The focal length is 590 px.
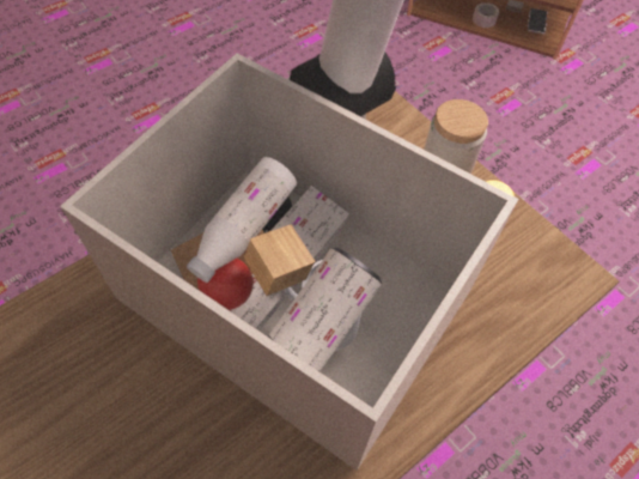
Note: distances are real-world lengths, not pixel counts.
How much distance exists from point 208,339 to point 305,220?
0.723 feet

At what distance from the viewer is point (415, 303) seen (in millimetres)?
821

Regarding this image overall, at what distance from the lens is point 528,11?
101.89 inches

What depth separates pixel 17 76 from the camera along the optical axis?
7.628 feet

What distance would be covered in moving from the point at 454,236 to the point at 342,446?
0.970 feet

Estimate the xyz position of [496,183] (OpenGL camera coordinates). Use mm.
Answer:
(232, 73, -771)

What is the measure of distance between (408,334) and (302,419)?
7.86 inches

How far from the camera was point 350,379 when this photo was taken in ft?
2.494

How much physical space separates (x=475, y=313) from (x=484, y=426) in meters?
0.949

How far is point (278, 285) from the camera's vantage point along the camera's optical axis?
0.644 m

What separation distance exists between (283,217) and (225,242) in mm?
191

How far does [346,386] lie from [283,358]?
0.764 ft

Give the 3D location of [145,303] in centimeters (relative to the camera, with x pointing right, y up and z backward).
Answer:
(-21.7, -8.0, -73.0)

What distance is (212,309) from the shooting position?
1.874ft

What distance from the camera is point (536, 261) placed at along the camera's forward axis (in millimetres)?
865

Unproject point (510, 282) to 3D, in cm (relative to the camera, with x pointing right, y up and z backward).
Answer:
(27.6, -6.1, -84.6)

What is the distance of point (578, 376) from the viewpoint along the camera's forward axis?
1718 mm

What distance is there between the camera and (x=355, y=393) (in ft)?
2.461
